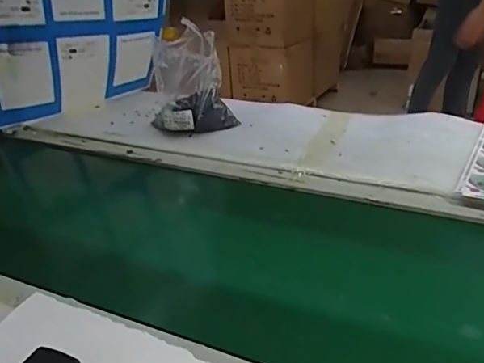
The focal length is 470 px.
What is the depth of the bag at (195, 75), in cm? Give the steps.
Opposite edges: (186, 18), (186, 133)
Real size ≈ 20.8 cm
Size in the image = 133 - 18 = 115 px
Depth = focal length × real size / size in the image = 470 × 20.8 / 115 = 85.0 cm
